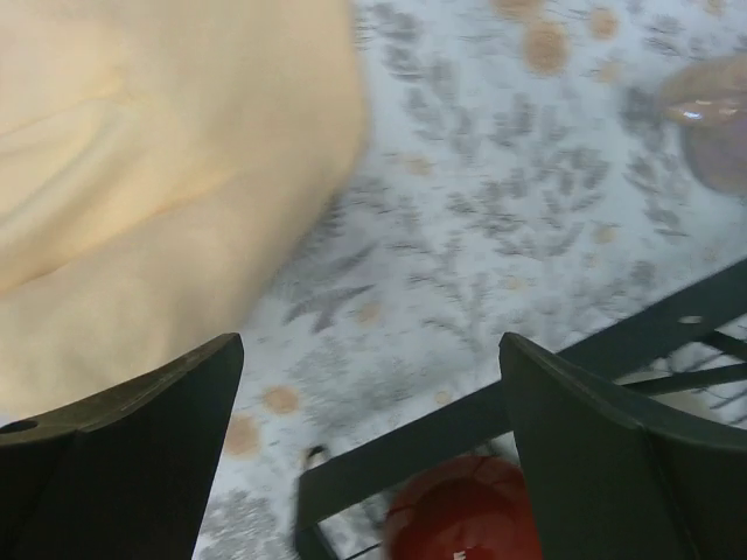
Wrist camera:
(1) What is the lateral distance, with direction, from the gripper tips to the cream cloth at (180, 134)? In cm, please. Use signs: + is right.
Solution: -10.9
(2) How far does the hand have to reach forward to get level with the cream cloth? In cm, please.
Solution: 14.9
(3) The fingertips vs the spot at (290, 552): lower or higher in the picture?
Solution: higher
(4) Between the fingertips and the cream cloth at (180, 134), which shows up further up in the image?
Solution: the cream cloth at (180, 134)
